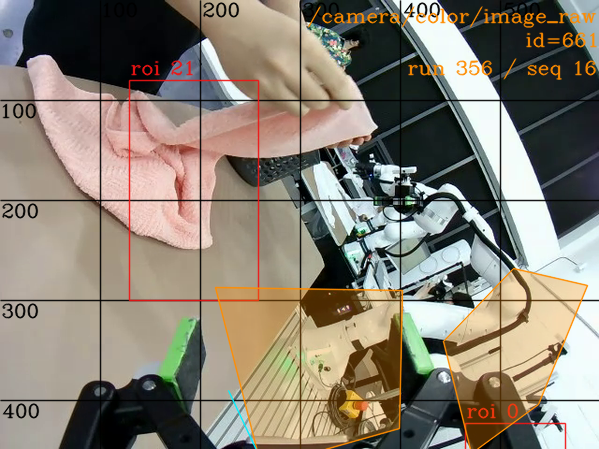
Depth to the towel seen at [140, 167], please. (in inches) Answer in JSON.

{"answer_in": 19.2}

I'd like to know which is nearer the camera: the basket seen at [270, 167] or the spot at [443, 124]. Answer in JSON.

{"answer": "basket seen at [270, 167]"}

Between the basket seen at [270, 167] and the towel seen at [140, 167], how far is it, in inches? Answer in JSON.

{"answer_in": 17.6}

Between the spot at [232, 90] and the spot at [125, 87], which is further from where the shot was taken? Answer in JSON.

{"answer": "spot at [232, 90]"}

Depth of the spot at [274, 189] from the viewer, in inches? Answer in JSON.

{"answer_in": 43.4}

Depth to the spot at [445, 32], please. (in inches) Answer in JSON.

{"answer_in": 136.1}

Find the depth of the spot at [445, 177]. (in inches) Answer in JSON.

{"answer_in": 161.4}

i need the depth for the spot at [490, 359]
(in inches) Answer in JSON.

{"answer_in": 114.5}

